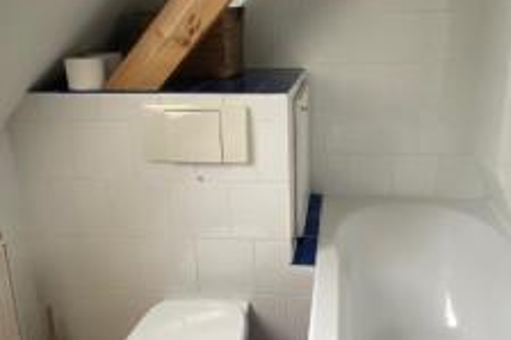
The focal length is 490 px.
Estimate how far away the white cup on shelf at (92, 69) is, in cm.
168.4
